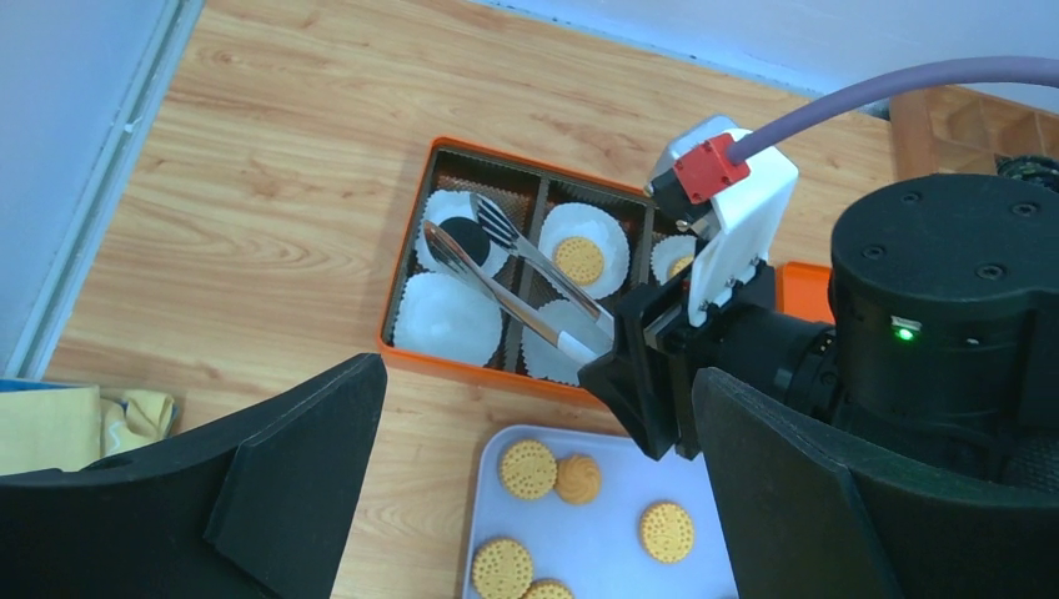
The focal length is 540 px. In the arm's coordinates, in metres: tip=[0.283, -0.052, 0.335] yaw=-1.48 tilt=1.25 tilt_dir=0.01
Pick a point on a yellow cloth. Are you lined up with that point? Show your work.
Yellow cloth: at (68, 427)
Where the gripper would land if lowered straight down: (454, 463)
Offset right in the image ≈ -0.258 m
Offset up in the image ≈ 0.009 m
Image right, in the arm's axes = (cos(yaw), sin(yaw)) = (cos(-1.48), sin(-1.48)) = (0.091, -0.996)
Image up, in the arm's axes = (-sin(yaw), cos(yaw)) = (0.996, 0.091)
Move = offset right × image right + offset up × image up = -0.258 × (0.091, -0.996) + 0.009 × (0.996, 0.091) = (-0.015, 0.258) m
New position = tip + move = (0.283, -0.052) + (-0.015, 0.258) = (0.268, 0.206) m
Distance to move = √((-0.015)² + 0.258²) = 0.258 m
Lined up (within 0.02 m)? 0.258 ≥ 0.02, so no
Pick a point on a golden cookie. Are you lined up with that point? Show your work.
Golden cookie: at (667, 529)
Where the gripper would land if lowered straight down: (454, 463)
Offset right in the image ≈ 0.181 m
Offset up in the image ≈ -0.050 m
Image right, in the arm's axes = (cos(yaw), sin(yaw)) = (cos(-1.48), sin(-1.48)) = (0.091, -0.996)
Image up, in the arm's axes = (-sin(yaw), cos(yaw)) = (0.996, 0.091)
Move = offset right × image right + offset up × image up = 0.181 × (0.091, -0.996) + (-0.050) × (0.996, 0.091) = (-0.033, -0.185) m
New position = tip + move = (0.283, -0.052) + (-0.033, -0.185) = (0.250, -0.237) m
Distance to move = √((-0.033)² + (-0.185)²) = 0.188 m
Lined up (within 0.02 m)? 0.188 ≥ 0.02, so no
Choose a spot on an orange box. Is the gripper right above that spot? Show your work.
Orange box: at (527, 186)
Where the gripper would land if lowered straight down: (454, 463)
Offset right in the image ≈ 0.048 m
Offset up in the image ≈ 0.249 m
Image right, in the arm's axes = (cos(yaw), sin(yaw)) = (cos(-1.48), sin(-1.48)) = (0.091, -0.996)
Image up, in the arm's axes = (-sin(yaw), cos(yaw)) = (0.996, 0.091)
Move = offset right × image right + offset up × image up = 0.048 × (0.091, -0.996) + 0.249 × (0.996, 0.091) = (0.252, -0.025) m
New position = tip + move = (0.283, -0.052) + (0.252, -0.025) = (0.535, -0.077) m
Distance to move = √(0.252² + (-0.025)²) = 0.253 m
Lined up (within 0.02 m)? 0.253 ≥ 0.02, so no
